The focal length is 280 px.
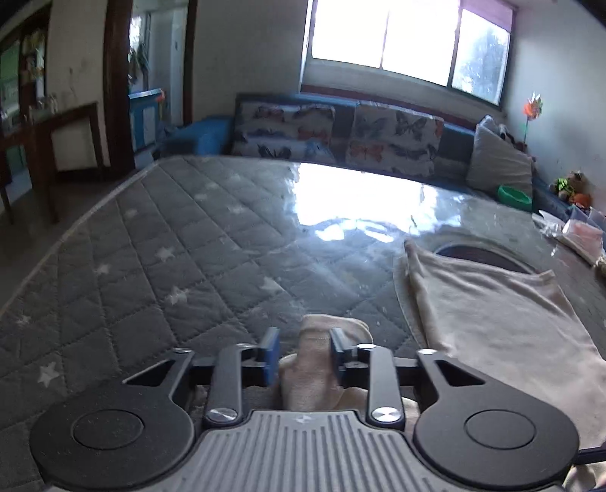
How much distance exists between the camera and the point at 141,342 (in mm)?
189

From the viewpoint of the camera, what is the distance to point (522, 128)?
1.824 metres

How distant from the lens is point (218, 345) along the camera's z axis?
0.200 meters

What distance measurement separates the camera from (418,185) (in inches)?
21.02

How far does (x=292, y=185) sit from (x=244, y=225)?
0.490 ft

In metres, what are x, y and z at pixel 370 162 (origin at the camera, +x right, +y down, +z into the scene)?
(0.397, -0.634, 1.614)

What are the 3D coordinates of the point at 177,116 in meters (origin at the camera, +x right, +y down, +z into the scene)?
(-1.652, -1.932, 2.979)

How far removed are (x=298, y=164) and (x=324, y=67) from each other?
209.4 cm

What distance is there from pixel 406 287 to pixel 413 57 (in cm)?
279.0

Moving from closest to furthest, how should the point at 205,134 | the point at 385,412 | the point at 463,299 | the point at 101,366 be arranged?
the point at 385,412 < the point at 101,366 < the point at 463,299 < the point at 205,134

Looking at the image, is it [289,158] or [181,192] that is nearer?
[181,192]

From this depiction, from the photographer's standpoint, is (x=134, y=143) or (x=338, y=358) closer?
(x=338, y=358)

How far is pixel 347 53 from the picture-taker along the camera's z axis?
6.655 ft

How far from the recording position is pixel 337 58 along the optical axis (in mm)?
2063

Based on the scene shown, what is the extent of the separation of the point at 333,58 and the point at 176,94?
2.142 meters

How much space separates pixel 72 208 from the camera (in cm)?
163.6

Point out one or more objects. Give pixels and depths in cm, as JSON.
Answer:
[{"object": "grey star-quilted mattress", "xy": [159, 242], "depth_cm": 29.1}]

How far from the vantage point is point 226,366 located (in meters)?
0.083
